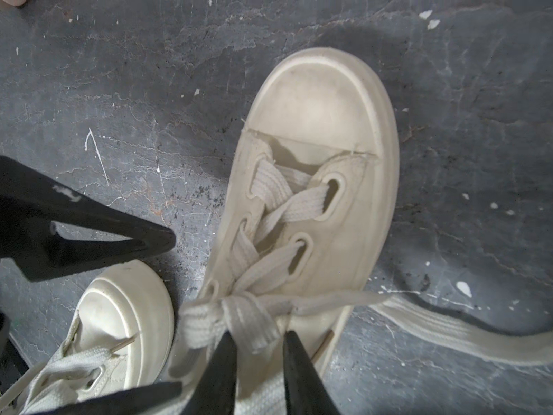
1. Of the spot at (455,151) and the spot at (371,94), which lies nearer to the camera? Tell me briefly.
the spot at (371,94)
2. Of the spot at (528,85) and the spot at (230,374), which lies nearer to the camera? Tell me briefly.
the spot at (230,374)
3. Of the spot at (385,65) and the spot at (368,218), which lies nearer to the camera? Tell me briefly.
the spot at (368,218)
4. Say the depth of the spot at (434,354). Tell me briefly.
0.149 metres or so.
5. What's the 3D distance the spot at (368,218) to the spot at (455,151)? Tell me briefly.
It comes to 0.071 metres.
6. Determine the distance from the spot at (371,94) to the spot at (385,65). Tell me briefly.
Estimated: 0.047 metres.
